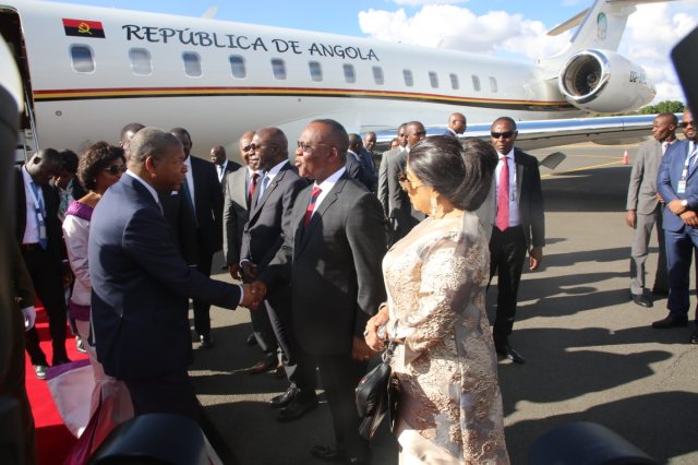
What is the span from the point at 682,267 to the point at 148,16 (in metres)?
8.72

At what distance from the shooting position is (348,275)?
101 inches

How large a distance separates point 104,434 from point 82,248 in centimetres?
116

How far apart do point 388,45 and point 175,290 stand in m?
11.1

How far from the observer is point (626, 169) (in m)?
19.6

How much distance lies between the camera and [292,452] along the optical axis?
10.1ft

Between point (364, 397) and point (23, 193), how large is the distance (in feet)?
11.2

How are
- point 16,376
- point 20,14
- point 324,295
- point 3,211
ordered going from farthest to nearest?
point 20,14
point 324,295
point 16,376
point 3,211

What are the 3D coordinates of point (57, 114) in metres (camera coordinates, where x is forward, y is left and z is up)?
(7.99, 4.59, 1.86)

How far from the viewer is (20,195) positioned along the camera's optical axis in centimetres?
389

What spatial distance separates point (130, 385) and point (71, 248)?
112cm

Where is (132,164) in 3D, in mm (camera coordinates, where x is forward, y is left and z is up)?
(2428, 1035, 326)

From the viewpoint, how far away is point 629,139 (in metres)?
12.1

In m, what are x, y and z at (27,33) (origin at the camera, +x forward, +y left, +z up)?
(7.48, 4.73, 2.93)

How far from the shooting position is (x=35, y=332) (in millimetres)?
4090

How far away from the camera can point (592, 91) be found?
14594mm

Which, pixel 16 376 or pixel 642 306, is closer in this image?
pixel 16 376

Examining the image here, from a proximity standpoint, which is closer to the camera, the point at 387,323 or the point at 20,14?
the point at 387,323

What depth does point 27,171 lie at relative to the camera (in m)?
4.09

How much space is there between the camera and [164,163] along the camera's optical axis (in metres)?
2.46

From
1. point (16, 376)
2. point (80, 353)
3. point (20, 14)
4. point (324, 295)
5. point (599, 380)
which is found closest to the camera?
point (16, 376)

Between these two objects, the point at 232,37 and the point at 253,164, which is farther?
the point at 232,37

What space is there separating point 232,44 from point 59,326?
268 inches
